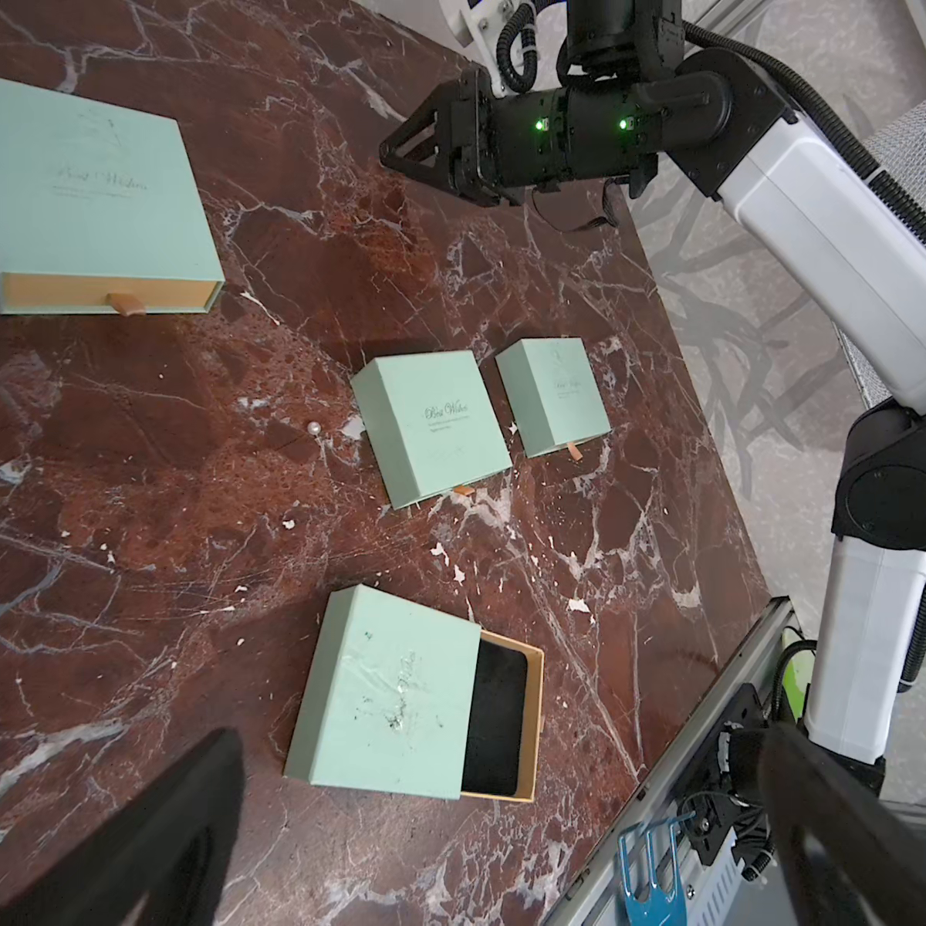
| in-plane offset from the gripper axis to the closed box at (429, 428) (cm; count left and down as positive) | [5, 5] |
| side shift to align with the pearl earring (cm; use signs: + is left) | 12 |
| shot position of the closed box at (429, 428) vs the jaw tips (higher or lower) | higher |
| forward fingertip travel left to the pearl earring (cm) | 24 |
